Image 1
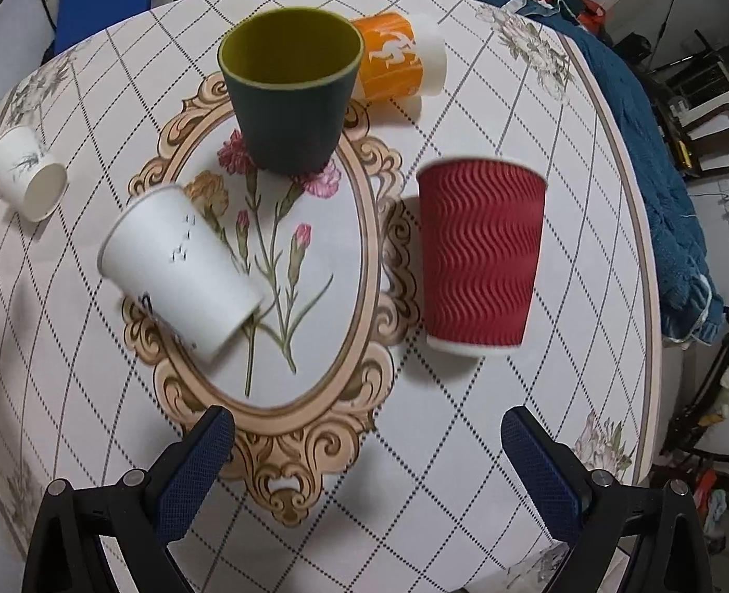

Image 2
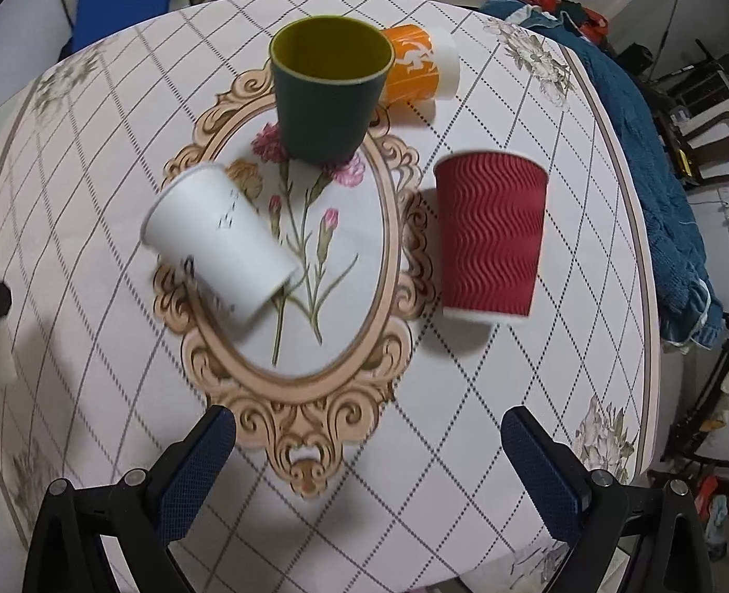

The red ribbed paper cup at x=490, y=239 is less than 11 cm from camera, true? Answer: Nope.
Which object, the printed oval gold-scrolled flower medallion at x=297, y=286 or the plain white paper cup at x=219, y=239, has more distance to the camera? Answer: The printed oval gold-scrolled flower medallion.
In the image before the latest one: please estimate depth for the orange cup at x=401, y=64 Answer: 17.5 cm.
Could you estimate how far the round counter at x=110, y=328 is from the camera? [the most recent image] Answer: 19.4 cm.
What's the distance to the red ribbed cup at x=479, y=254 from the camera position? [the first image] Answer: 16.0 cm.
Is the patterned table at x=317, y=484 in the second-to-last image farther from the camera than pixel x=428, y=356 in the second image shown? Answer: Nope.
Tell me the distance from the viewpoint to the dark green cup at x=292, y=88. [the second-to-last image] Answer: 11.3 cm.
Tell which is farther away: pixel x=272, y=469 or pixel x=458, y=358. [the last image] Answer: Pixel x=458, y=358.
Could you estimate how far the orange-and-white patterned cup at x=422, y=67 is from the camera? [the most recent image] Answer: 19.9 cm.
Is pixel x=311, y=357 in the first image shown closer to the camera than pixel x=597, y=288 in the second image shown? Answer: Yep.
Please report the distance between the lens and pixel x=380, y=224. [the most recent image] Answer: 24.1 cm.
